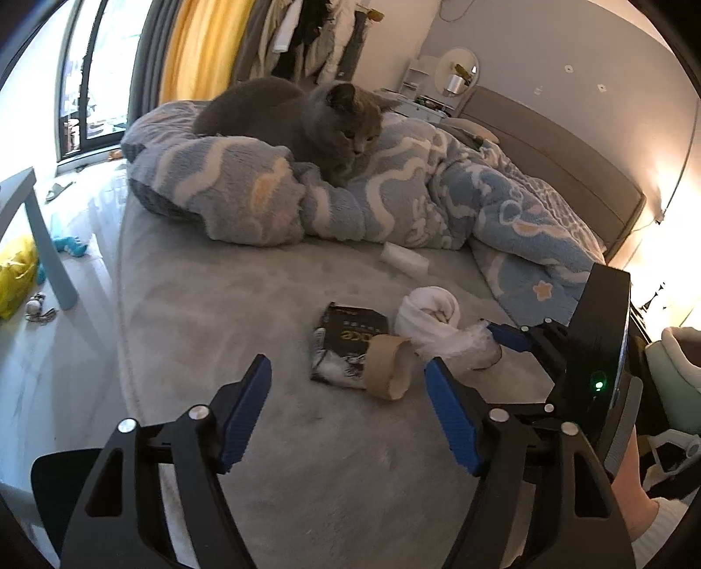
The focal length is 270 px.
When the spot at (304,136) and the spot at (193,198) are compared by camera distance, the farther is the spot at (304,136).
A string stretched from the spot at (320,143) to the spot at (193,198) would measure 0.170m.
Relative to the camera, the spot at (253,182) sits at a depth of 0.217m.
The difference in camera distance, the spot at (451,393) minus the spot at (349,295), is -0.184m.
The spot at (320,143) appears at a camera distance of 0.289m.
